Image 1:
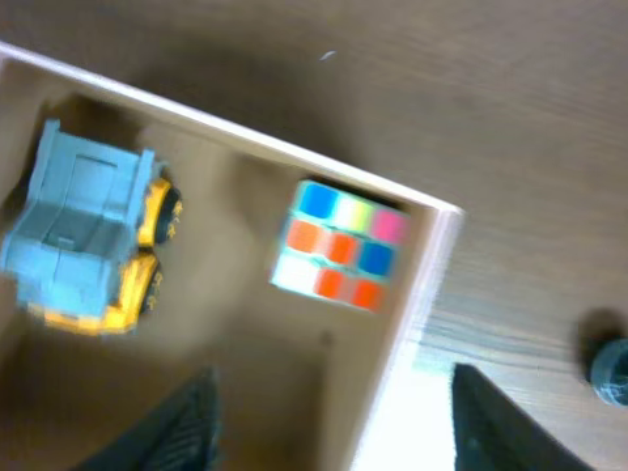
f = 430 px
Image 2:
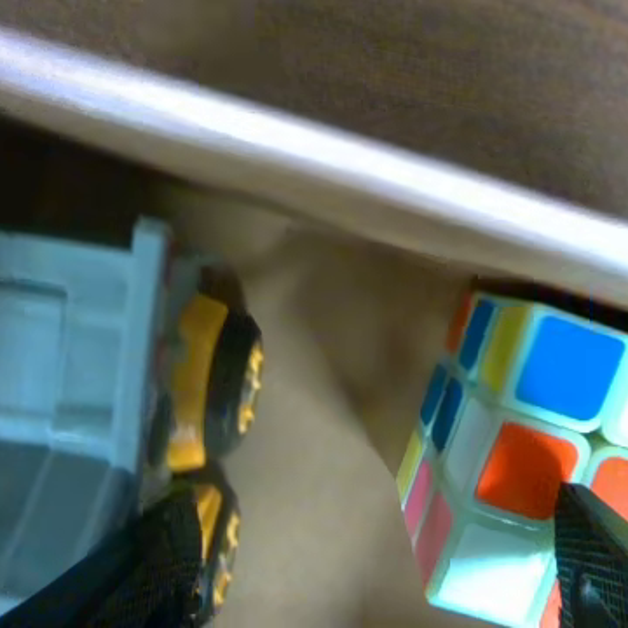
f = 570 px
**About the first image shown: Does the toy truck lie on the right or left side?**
left

